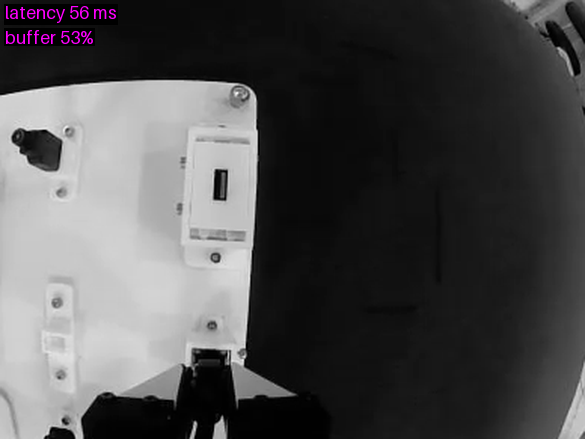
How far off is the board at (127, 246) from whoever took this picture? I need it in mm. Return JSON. {"answer_mm": 130}
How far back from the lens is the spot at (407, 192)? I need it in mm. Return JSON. {"answer_mm": 177}
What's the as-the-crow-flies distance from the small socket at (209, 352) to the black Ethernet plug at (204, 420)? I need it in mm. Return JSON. {"answer_mm": 46}
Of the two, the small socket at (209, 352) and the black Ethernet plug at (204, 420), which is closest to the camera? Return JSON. {"answer": "black Ethernet plug"}
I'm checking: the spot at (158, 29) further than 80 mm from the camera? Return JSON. {"answer": true}
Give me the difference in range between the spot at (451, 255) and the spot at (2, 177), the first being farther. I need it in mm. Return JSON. {"answer_mm": 68}
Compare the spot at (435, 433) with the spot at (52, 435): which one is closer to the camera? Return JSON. {"answer": "spot at (52, 435)"}
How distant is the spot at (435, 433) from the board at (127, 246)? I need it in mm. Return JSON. {"answer_mm": 237}
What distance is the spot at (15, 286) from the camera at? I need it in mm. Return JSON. {"answer_mm": 113}
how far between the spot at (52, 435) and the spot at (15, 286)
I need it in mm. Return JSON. {"answer_mm": 82}
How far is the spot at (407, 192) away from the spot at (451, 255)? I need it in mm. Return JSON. {"answer_mm": 50}
